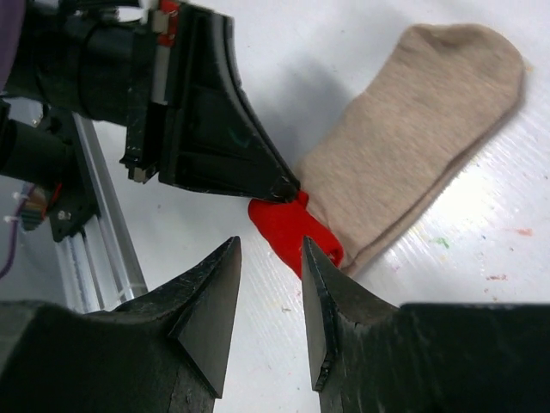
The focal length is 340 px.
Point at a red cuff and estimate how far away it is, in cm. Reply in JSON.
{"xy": [284, 224], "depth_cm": 21.6}
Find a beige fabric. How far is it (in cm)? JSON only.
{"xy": [448, 85], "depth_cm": 20.4}
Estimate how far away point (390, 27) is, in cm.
23.4
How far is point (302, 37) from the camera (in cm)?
27.1
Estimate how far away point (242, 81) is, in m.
0.295
